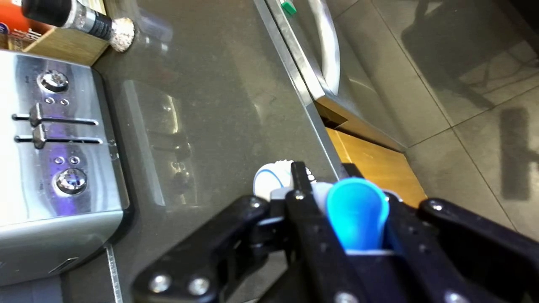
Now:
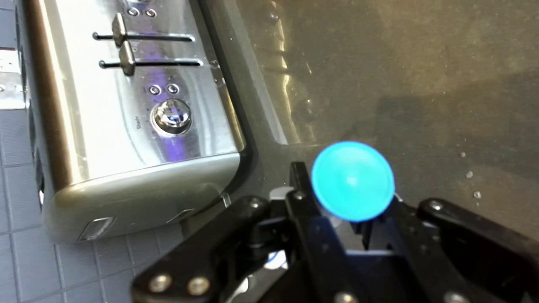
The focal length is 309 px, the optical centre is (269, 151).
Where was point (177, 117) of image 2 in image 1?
[74, 181]
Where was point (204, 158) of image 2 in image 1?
[94, 213]
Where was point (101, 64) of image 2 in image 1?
[16, 138]
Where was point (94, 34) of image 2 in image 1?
[13, 115]
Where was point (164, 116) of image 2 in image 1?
[64, 181]
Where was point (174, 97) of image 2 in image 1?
[75, 167]
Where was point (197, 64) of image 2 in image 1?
[97, 142]
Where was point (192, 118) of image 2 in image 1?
[87, 183]
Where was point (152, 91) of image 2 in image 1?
[57, 161]
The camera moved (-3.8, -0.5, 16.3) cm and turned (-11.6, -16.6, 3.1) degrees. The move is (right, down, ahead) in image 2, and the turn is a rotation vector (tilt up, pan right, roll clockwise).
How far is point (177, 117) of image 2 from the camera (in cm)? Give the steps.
In image 1: (74, 181)
Lens distortion: small
Without the rotation = (74, 181) rotated by (11.6, 16.6, -3.1) degrees = (183, 125)
Shift in y = 125 - 117 = 8 px, too small to triangulate
Estimated depth ~ 30.7 cm
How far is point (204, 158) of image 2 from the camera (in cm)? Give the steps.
In image 1: (94, 213)
Lens distortion: small
Without the rotation = (94, 213) rotated by (11.6, 16.6, -3.1) degrees = (202, 152)
Shift in y = 152 - 158 = -6 px, too small to triangulate
Estimated depth ~ 31.3 cm
